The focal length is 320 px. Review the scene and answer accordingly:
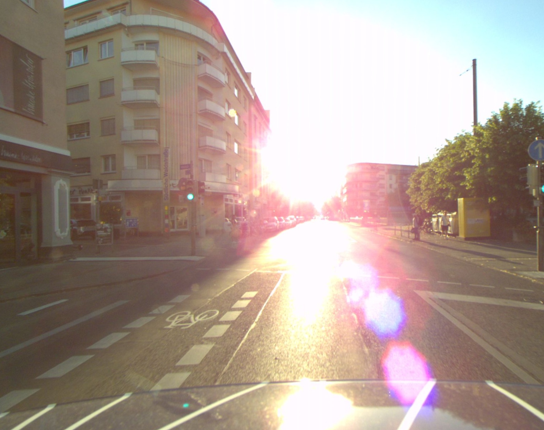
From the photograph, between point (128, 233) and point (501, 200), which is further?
point (128, 233)

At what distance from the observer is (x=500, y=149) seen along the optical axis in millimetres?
14500

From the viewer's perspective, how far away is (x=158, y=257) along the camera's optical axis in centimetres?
1463

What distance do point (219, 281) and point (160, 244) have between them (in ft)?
41.3

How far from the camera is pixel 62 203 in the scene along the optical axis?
499 inches

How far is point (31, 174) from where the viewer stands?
11.7 meters

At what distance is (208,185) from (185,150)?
3.91m

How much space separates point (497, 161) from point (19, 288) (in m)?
19.5

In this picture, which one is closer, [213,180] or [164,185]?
[164,185]

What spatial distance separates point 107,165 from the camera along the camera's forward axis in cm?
2998

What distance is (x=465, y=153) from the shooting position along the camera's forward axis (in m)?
17.4

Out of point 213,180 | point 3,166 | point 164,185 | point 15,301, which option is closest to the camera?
point 15,301

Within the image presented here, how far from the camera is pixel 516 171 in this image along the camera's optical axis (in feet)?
48.7

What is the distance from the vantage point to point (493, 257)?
11610mm

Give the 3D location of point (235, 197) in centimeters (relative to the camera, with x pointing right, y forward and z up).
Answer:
(-355, 3513, 185)

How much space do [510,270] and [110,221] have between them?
81.7ft

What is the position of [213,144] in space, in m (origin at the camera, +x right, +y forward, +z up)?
(-4.76, 29.39, 6.07)

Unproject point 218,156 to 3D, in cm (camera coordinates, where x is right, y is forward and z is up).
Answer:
(-466, 3155, 543)

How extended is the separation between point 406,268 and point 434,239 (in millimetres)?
12179

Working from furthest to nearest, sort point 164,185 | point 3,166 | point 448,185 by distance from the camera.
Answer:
point 164,185
point 448,185
point 3,166

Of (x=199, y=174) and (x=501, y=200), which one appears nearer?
(x=501, y=200)

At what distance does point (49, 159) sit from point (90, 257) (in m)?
4.56

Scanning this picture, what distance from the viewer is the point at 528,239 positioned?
14397mm
